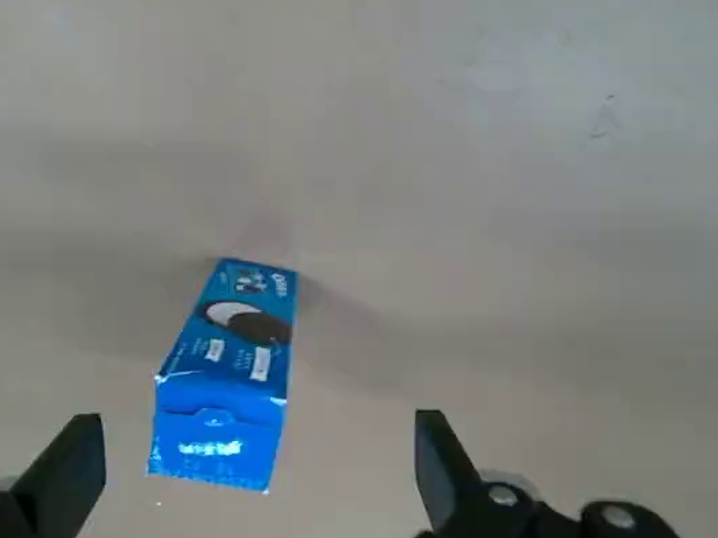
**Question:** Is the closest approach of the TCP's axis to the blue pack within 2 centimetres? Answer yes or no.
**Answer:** no

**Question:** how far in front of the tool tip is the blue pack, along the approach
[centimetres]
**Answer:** 9.2 centimetres

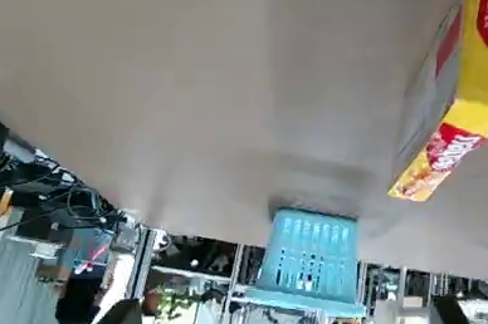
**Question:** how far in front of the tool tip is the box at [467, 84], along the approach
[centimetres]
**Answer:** 10.3 centimetres

